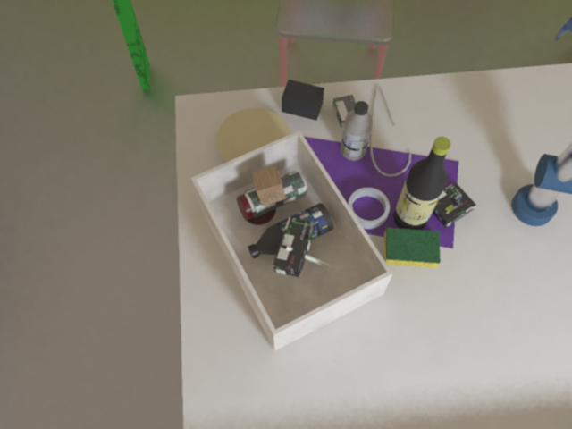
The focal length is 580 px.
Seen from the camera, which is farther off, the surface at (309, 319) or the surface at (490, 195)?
surface at (490, 195)

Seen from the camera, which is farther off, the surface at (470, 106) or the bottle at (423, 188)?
surface at (470, 106)

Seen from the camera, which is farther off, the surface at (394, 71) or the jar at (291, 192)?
surface at (394, 71)

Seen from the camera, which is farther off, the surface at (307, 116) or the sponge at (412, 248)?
surface at (307, 116)

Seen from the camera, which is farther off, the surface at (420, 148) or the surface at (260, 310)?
surface at (420, 148)

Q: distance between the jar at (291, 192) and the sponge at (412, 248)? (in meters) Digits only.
0.3

